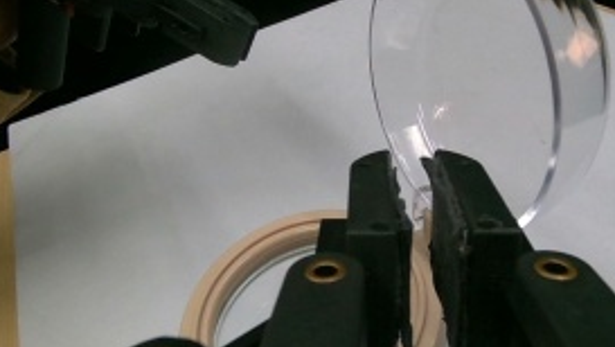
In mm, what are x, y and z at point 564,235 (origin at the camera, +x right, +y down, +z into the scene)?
(138, 34, 249)

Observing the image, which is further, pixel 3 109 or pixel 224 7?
pixel 3 109

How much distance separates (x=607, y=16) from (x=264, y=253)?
0.398m

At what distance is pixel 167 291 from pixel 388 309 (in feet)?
0.763

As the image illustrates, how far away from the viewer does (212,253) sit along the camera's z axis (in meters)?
0.298

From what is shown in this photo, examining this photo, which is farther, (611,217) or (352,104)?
(352,104)

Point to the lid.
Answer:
(492, 66)

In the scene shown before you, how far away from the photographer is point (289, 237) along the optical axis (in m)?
0.177

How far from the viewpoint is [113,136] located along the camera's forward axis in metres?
0.416

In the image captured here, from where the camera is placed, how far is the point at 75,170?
390 millimetres

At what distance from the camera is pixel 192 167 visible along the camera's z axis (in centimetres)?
36.2

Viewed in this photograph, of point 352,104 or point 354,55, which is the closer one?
point 352,104

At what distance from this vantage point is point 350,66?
42.3cm

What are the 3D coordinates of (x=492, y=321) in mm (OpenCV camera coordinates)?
(28, 22, 71)

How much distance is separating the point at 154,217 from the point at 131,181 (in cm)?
4.8

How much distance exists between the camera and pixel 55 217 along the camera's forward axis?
0.353 m

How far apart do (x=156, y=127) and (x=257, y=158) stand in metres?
0.107

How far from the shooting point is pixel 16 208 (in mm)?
369
